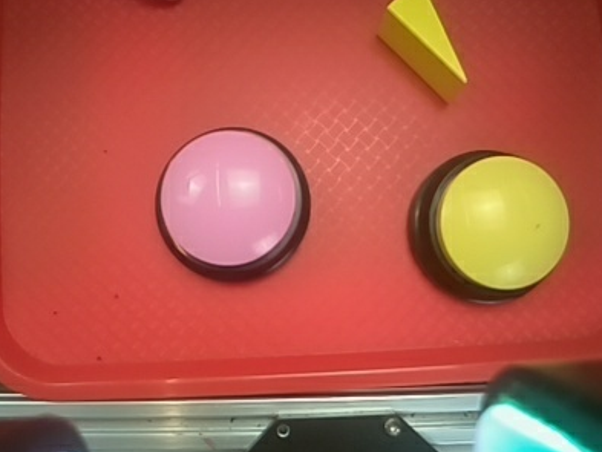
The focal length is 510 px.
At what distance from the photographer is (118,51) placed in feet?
1.035

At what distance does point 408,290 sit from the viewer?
297mm

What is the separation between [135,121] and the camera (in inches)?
12.16

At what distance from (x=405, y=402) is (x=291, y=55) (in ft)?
0.715

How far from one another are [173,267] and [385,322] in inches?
5.06

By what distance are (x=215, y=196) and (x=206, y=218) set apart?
0.041 ft

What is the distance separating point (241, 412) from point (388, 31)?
0.239m

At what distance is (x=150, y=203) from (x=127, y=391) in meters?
0.110

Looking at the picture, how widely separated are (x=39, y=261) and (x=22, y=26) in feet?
0.496

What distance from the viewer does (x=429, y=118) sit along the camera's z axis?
12.28 inches

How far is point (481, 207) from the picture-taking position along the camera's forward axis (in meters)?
0.268

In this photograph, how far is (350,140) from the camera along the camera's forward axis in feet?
1.013

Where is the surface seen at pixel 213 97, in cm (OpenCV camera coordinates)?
(-5.3, -7.8, 31.2)

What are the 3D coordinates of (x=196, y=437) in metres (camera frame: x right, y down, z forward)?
(-0.061, 0.122, 0.283)

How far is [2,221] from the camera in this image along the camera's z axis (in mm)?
300

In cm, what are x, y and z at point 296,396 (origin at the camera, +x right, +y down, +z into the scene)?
(-0.3, 9.9, 28.8)

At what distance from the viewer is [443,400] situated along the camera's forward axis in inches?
11.30

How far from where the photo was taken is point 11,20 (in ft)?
1.046
